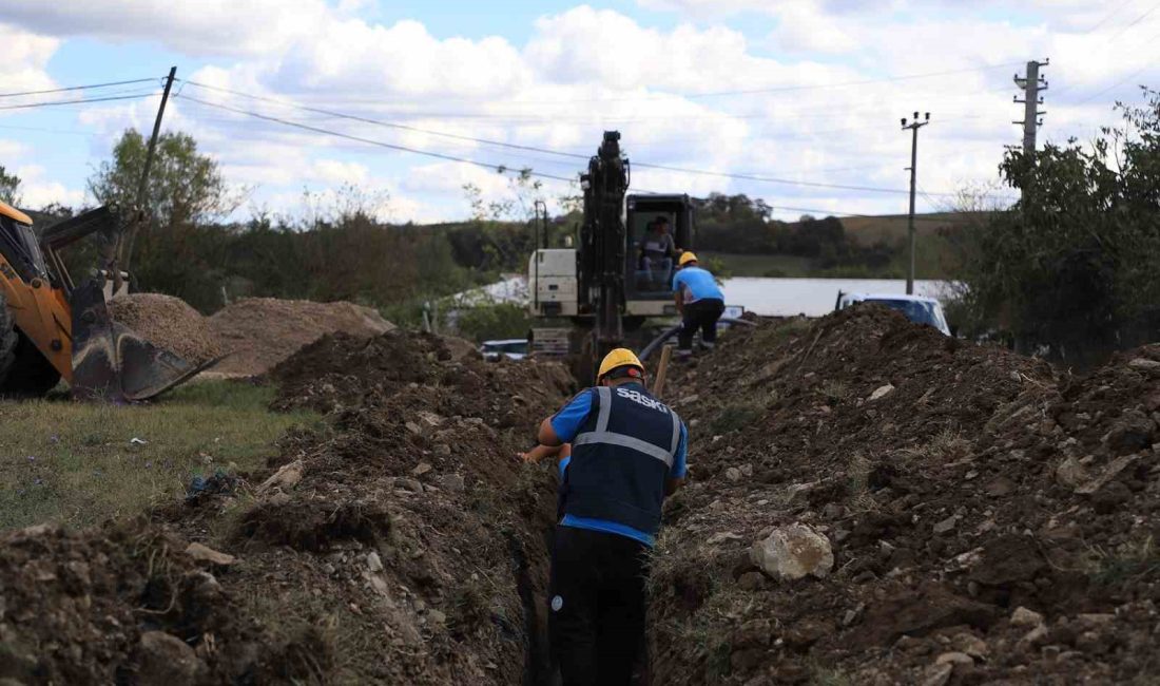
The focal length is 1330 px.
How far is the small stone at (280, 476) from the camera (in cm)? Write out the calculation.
Endpoints: (257, 489), (304, 469)
True size ≈ 33.0 cm
Size in pixels = √((304 − 257)² + (489 − 469)²) = 51 px
Distance = focal length × true size / size in pixels = 1330 × 33.0 / 51 = 860.6 cm
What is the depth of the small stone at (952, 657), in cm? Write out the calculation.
Endpoints: (935, 660), (974, 660)
True size ≈ 15.3 cm
Size in pixels = 974 − 935 = 39 px
Distance = focal length × true size / size in pixels = 1330 × 15.3 / 39 = 521.8 cm
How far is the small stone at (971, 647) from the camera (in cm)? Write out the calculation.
Endpoints: (953, 635), (988, 654)
True size ≈ 15.5 cm
Size in pixels = √((988 − 953)² + (654 − 635)²) = 40 px
Distance = focal length × true size / size in pixels = 1330 × 15.5 / 40 = 515.4 cm
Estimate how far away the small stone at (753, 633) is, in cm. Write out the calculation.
Endpoints: (733, 633), (774, 633)
True size ≈ 19.4 cm
Size in pixels = 774 − 733 = 41 px
Distance = focal length × true size / size in pixels = 1330 × 19.4 / 41 = 629.3 cm
